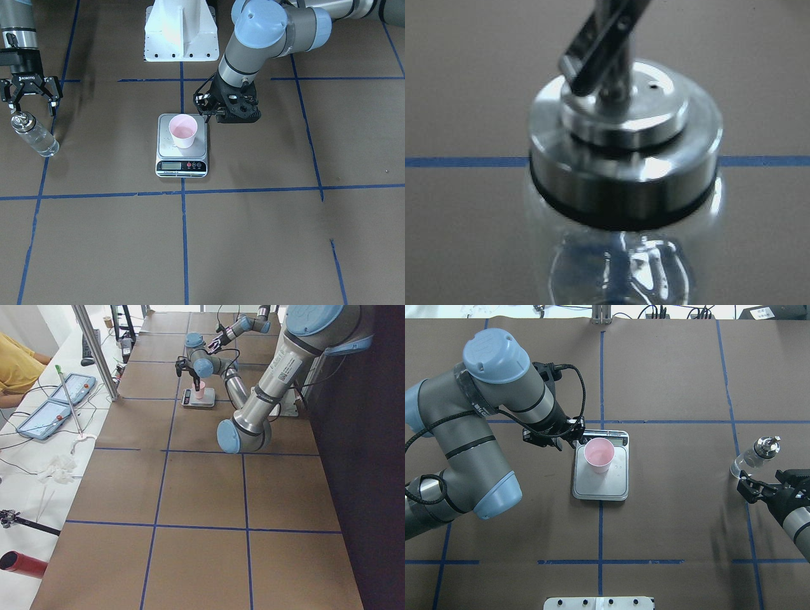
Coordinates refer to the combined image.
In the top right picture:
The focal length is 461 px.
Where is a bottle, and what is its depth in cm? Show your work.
Pixel: (622, 203)
Opposite edges: (530, 147), (718, 147)
Size in pixels = 718 - 530 = 188 px
Real size ≈ 4.7 cm
Distance from the camera = focal length × real size / size in pixels = 461 × 4.7 / 188 = 11.5 cm
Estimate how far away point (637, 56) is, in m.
0.451
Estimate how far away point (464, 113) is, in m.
0.389
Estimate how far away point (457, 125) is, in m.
0.376
